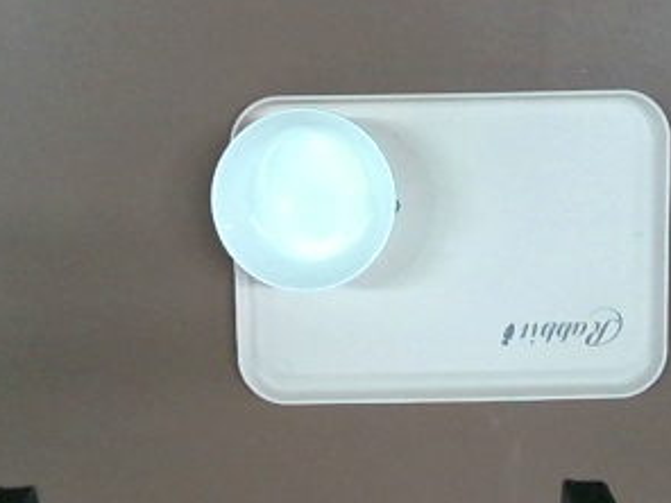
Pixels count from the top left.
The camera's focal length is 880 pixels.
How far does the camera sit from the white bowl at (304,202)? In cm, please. The white bowl at (304,202) sits about 60.1 centimetres away.
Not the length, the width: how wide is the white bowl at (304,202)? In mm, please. I'd estimate 119 millimetres.
